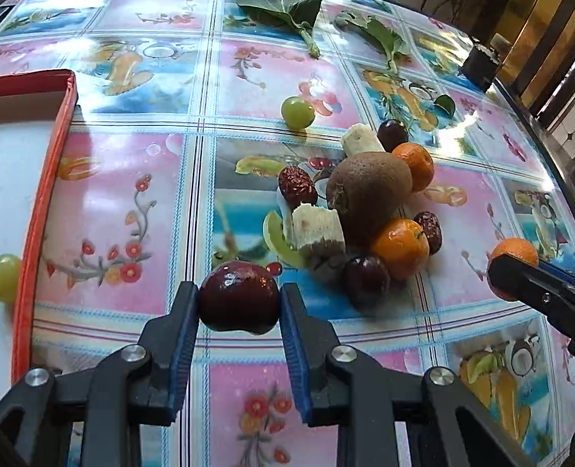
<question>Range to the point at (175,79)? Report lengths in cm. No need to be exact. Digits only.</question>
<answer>24</answer>
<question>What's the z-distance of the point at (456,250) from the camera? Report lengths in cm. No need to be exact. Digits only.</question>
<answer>23</answer>
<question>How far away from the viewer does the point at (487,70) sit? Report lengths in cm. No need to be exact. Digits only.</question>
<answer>39</answer>
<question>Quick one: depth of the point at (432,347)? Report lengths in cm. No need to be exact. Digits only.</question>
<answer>18</answer>
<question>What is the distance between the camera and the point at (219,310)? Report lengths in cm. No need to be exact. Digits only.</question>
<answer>11</answer>
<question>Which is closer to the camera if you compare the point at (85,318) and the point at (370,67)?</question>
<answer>point at (85,318)</answer>
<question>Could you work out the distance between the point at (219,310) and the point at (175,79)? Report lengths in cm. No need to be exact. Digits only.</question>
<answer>21</answer>
